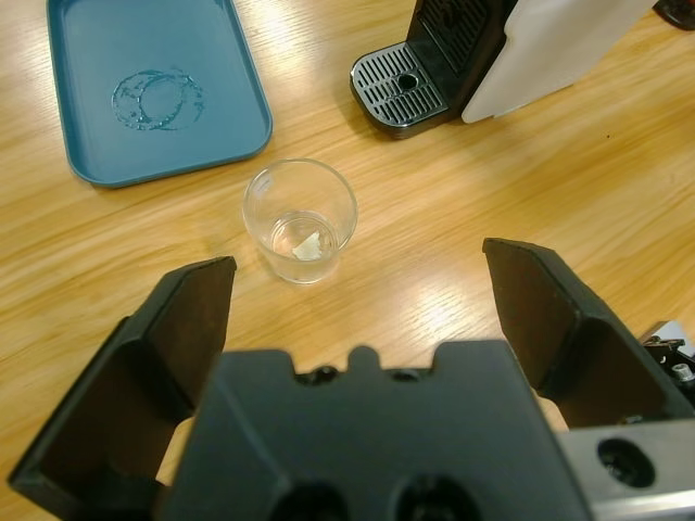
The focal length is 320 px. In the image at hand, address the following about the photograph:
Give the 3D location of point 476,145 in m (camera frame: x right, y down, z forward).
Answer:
(0.125, -0.140, 0.333)

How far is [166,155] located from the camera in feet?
0.92

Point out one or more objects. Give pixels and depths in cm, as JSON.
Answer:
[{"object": "cup", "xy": [301, 220], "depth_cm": 28.8}, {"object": "tray", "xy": [153, 88], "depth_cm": 29.2}, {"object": "drip grate", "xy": [401, 89], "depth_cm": 30.4}]

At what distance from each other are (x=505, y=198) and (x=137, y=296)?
0.34m

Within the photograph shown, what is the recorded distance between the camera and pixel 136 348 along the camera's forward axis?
70 millimetres

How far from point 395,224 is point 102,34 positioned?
0.33 meters

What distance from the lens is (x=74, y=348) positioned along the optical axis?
24.1 centimetres

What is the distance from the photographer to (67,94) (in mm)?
278

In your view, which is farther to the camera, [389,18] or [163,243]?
[389,18]

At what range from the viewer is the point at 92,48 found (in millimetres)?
291

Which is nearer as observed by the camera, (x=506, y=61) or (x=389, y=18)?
(x=506, y=61)

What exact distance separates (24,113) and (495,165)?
440mm

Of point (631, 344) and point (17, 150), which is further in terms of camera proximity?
point (17, 150)

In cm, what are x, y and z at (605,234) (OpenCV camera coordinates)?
(26.1, -4.8, 33.4)

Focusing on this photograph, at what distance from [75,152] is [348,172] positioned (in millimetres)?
230

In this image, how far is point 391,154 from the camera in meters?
0.32

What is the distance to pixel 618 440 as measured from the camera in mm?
47

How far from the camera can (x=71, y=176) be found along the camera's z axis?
266 millimetres
